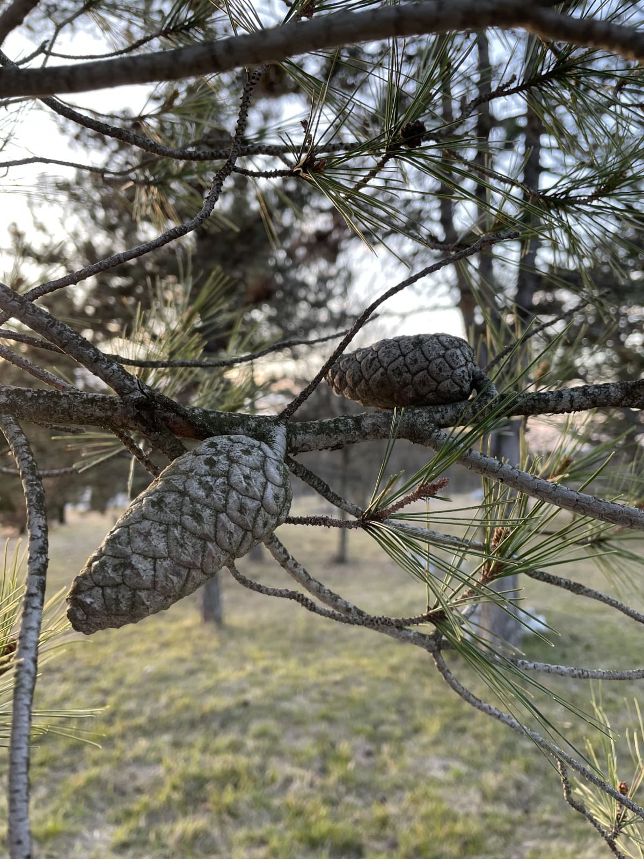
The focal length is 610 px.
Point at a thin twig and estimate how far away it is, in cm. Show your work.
Pixel: (227, 361)
Opposite edges: (110, 357), (345, 332)
Size in the image = √((345 − 110)² + (357 − 332)²) = 236 px
Real size ≈ 12.8 cm
Distance = focal length × real size / size in the image = 610 × 12.8 / 236 = 33.1 cm
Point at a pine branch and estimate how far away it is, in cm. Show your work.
Pixel: (386, 296)
Opposite edges: (279, 416), (513, 230)
Size in the image = √((513 − 279)² + (416 − 230)²) = 299 px
Real size ≈ 12.0 cm
Distance = focal length × real size / size in the image = 610 × 12.0 / 299 = 24.5 cm
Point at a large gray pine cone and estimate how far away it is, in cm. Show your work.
Pixel: (184, 531)
Opposite edges: (72, 624), (285, 438)
Size in the image = √((285 − 72)² + (624 − 438)²) = 283 px
Real size ≈ 9.7 cm
Distance = focal length × real size / size in the image = 610 × 9.7 / 283 = 20.9 cm
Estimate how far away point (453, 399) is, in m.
0.277
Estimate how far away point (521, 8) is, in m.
0.127
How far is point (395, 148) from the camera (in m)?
0.273
